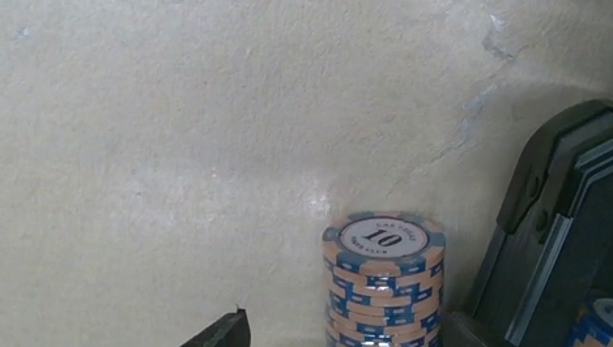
I'm wondering how far the spot at pixel column 484, row 170 is from the spot at pixel column 288, row 114. Use centimetres. Leave out the unit.
7.0
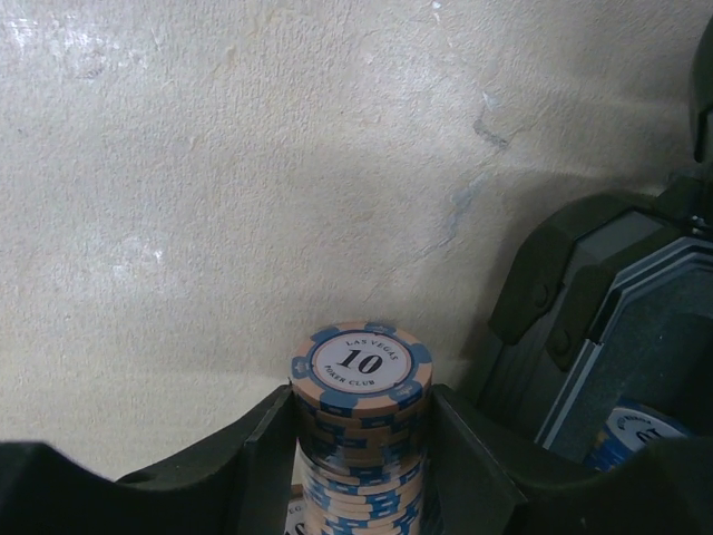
I'm wondering how far the spot at pixel column 507, row 440 is from the spot at pixel column 701, row 272. Use centimetres. Leave out the unit.
5.5
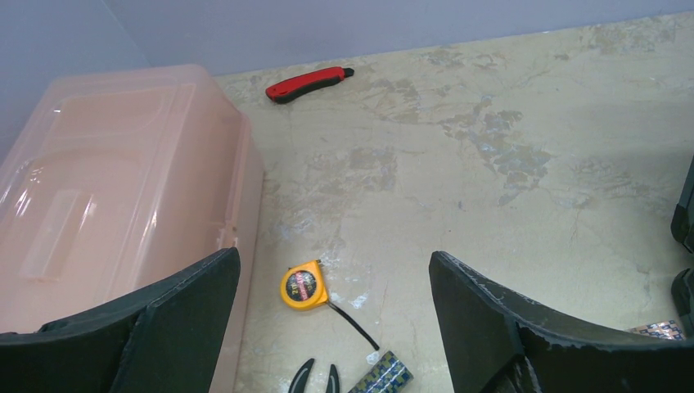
I'm wondering how far the spot at pixel column 374, row 26 is from the spot at pixel column 397, row 272. Use centimetres. Leave out the unit.
43.3
